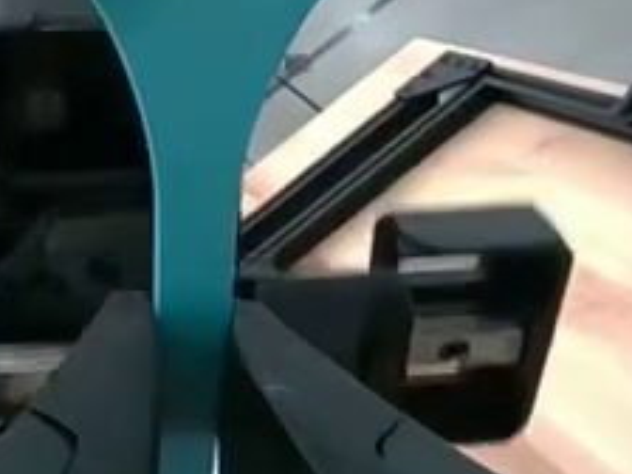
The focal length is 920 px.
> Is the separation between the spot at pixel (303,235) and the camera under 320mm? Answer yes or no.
No
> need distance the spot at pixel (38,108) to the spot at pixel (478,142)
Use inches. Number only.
23.6
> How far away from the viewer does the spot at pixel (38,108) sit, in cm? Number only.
16.9
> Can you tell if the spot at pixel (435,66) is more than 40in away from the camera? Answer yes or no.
No
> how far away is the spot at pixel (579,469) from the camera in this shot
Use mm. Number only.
487
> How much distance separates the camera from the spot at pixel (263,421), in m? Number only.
0.079
